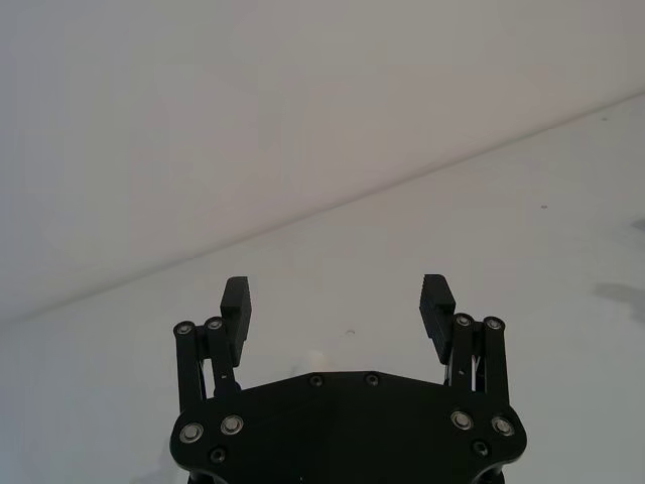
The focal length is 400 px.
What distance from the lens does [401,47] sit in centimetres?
42.0

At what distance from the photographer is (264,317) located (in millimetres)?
375

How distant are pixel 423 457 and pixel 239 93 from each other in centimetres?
38.0

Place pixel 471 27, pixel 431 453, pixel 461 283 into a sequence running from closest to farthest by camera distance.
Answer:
pixel 431 453 → pixel 461 283 → pixel 471 27

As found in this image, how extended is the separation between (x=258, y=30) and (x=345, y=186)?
0.657 ft

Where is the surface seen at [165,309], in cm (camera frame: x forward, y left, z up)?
(42.5, 16.8, -7.1)

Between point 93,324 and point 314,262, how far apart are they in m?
0.26

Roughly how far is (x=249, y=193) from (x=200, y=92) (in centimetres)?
12.1

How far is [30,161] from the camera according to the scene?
379mm

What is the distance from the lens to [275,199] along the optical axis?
0.47m

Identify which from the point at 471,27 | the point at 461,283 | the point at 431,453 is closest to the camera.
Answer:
the point at 431,453

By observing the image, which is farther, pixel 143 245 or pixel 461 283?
pixel 143 245

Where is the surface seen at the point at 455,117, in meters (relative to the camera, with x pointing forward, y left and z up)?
(0.491, -0.165, 0.156)

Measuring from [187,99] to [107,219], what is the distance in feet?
0.53

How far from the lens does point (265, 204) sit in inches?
18.64

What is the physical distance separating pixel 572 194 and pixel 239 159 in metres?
0.35

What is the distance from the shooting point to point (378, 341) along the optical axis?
0.31m

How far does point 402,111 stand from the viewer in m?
0.47

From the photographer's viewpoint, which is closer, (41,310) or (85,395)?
(85,395)

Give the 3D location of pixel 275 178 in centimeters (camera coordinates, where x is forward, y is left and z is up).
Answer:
(46.1, 5.4, 7.4)

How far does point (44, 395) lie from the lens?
353 mm

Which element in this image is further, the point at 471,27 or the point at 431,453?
the point at 471,27

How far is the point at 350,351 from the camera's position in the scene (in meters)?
0.31
